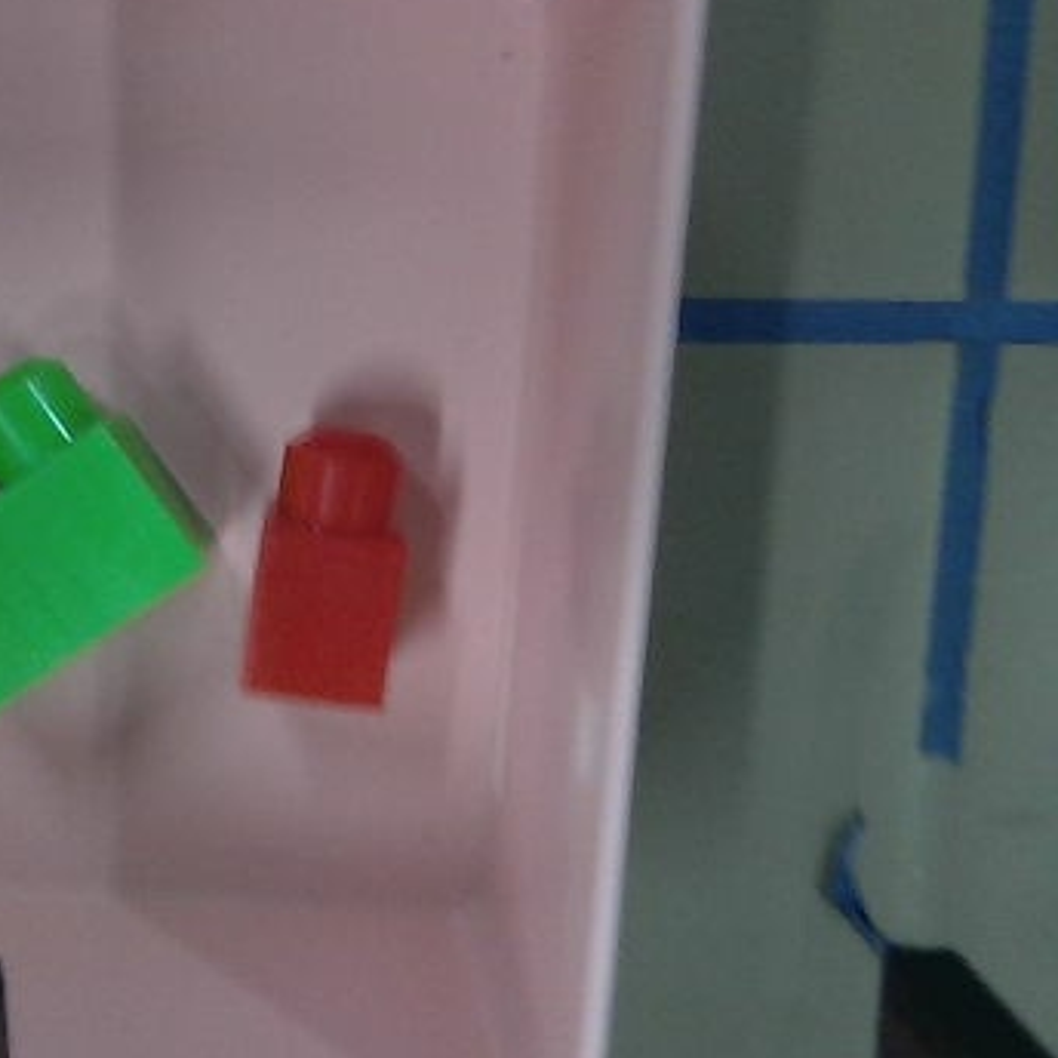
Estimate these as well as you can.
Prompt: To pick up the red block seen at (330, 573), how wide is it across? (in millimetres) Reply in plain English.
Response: The red block seen at (330, 573) is roughly 32 mm across.

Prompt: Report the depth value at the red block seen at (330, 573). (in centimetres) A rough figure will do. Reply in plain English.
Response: Along the camera's viewing axis, the red block seen at (330, 573) is 31 cm out.

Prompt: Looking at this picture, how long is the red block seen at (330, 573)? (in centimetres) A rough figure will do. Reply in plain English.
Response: At its longest, the red block seen at (330, 573) measures roughly 6 cm.

